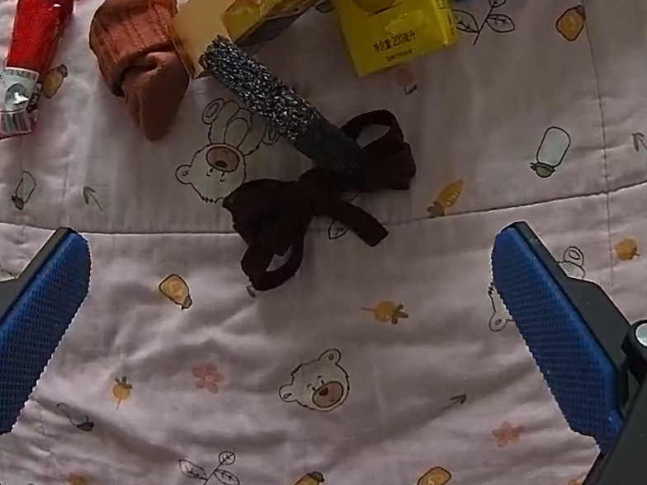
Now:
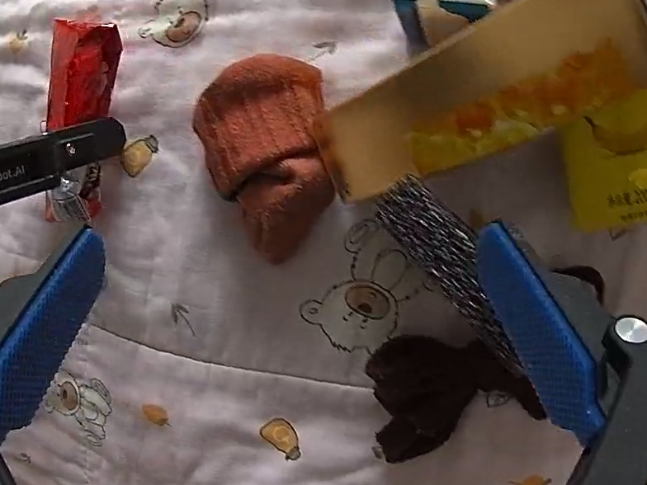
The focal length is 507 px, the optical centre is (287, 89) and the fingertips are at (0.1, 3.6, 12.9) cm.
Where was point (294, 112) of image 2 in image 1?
[155, 22]
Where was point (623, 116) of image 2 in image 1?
out of view
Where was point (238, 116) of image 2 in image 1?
[117, 28]
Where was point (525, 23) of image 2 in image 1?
out of view
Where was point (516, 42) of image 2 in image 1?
out of view
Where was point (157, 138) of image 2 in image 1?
[66, 66]
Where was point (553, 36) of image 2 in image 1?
out of view
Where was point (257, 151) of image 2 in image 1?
[130, 48]
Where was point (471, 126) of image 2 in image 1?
out of view
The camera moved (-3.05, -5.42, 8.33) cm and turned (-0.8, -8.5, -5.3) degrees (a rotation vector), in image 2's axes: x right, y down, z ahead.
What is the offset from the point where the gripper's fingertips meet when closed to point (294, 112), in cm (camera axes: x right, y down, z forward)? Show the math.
In image 1: (155, 22)
Lens distortion: small
Without the rotation = (155, 22) rotated by (0.8, 8.5, 5.3) degrees = (239, 8)
Disparity in y = 8 − 112 = -104 px
Pixels from centre = 8 − 89 = -81 px
Depth = (focal length × move down − pixels from centre × move ahead) ÷ disparity = (507 × (-5.42) − (-81) × 8.33) ÷ (-104) = (-2747.94 − (-674.73)) ÷ (-104) = -2073.21 ÷ (-104) = 19.9 cm
Right of the camera = (x − centre x) × depth ÷ focal length = (294 − 287) × 19.9 ÷ 507 = 0.3 cm
Down from the camera = (y − centre y) × depth ÷ focal length = (112 − 89) × 19.9 ÷ 507 = 0.9 cm
Offset = (right, down, depth) − fingertips = (0.3, 0.9, 19.9) − (0.1, 3.6, 12.9) = (0.2, -2.7, 7.0) cm
Between the fingers? no
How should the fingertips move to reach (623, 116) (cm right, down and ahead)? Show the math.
In image 1: out of view, so can't triangulate
Depth by eye ≈ 13.5 cm
Right of the camera ≈ 10.7 cm
Down from the camera ≈ 0.9 cm
Offset = (right, down, depth) − fingertips = (10.7, 0.9, 13.5) − (0.1, 3.6, 12.9) = (10.6, -2.7, 0.6) cm
Between the fingers? no
